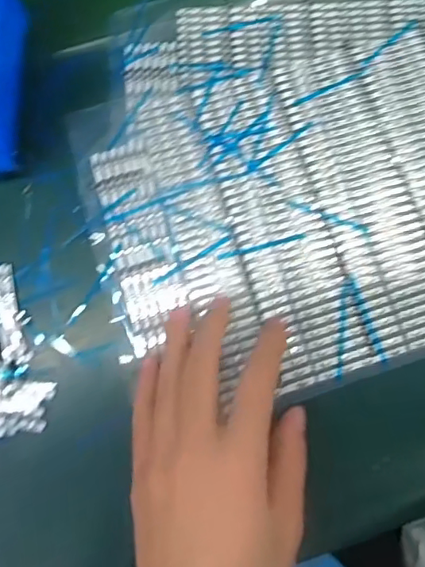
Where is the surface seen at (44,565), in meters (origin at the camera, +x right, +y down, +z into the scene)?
(-0.097, 0.156, 0.363)

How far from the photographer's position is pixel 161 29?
37.0 centimetres

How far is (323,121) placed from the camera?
0.367m

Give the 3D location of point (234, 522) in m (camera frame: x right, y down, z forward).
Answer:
(0.011, 0.104, 0.280)

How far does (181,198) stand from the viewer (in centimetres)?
36.5

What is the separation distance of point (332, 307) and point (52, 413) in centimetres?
18.8

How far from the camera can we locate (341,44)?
14.68 inches

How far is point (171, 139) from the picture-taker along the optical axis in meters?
0.366

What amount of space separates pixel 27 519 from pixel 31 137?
23.6 centimetres

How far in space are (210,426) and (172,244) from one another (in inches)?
4.71

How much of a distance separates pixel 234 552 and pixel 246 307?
0.436 feet

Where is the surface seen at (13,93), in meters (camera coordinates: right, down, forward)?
(-0.142, -0.136, 0.360)

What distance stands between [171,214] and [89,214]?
0.184 ft

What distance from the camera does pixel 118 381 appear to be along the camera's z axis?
0.365 m

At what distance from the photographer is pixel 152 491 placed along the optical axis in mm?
300

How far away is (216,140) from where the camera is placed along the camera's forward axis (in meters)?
0.367

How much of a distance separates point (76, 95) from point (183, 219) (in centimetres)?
12.0

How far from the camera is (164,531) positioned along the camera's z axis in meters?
0.290
